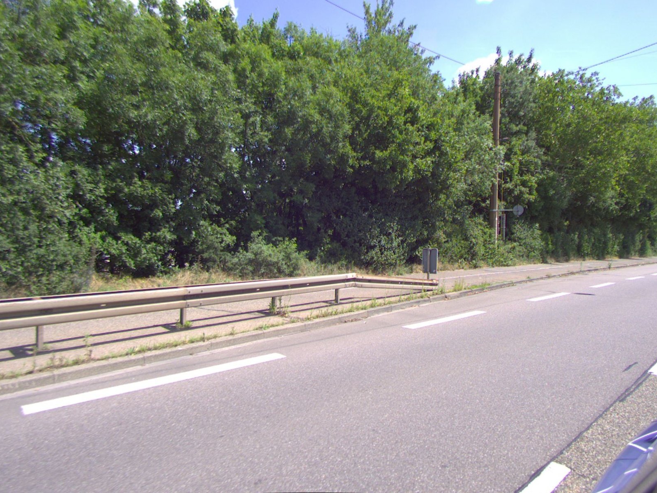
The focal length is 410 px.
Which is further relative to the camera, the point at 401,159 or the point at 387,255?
the point at 387,255

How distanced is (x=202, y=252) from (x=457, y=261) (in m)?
14.0

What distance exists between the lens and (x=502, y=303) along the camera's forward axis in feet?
35.0

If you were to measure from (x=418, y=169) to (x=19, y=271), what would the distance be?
548 inches

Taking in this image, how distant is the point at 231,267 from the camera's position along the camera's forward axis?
12.3 metres

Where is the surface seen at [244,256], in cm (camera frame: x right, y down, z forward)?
(-249, 29, 1207)

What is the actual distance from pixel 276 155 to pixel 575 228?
33.2 meters

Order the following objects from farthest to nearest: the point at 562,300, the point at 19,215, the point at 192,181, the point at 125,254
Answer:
the point at 192,181 > the point at 562,300 > the point at 125,254 > the point at 19,215

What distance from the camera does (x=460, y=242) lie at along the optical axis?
2158 cm

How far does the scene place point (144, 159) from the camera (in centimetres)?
1021

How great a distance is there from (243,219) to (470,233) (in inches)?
501

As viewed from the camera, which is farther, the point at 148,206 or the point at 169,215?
the point at 169,215

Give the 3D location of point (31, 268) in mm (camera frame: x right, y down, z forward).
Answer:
(-5797, 406, 7757)

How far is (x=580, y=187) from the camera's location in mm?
33671

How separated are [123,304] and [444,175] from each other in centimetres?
1564

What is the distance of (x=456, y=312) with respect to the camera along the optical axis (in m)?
9.36

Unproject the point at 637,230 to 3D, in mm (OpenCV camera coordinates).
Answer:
(37378, -1888, 50783)

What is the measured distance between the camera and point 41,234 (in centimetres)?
796

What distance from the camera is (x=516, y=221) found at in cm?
2841

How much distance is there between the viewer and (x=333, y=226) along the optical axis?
16471mm

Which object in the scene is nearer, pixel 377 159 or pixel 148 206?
pixel 148 206

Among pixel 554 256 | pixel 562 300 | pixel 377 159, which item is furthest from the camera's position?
pixel 554 256

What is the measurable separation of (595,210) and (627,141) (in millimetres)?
8024
